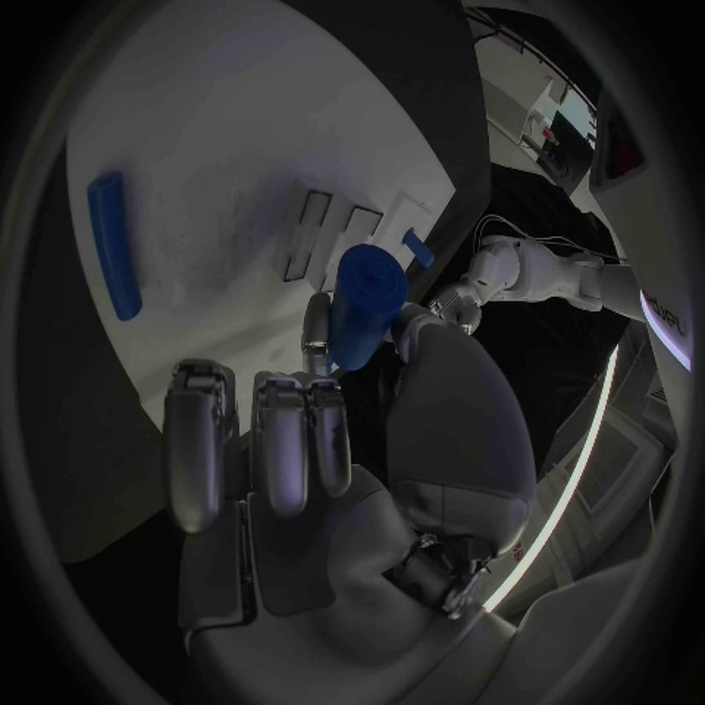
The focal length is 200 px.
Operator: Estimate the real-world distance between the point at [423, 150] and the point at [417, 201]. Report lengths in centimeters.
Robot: Approximately 6.0 cm.
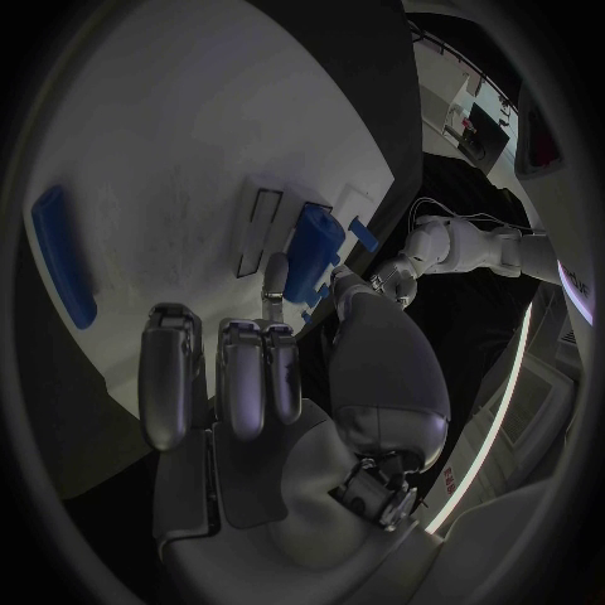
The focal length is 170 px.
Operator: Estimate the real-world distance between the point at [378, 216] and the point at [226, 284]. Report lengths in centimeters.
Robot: Approximately 33.2 cm.
